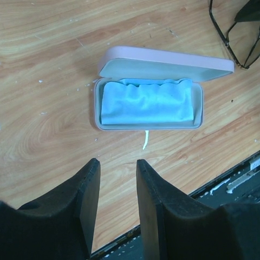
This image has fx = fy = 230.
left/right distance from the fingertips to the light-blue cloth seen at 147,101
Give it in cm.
right 3.8 centimetres
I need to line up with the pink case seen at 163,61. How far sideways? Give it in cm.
right 4.6 centimetres
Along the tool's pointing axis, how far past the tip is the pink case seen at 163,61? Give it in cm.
approximately 13.5 centimetres
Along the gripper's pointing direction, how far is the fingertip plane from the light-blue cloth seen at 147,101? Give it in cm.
approximately 16.1 centimetres
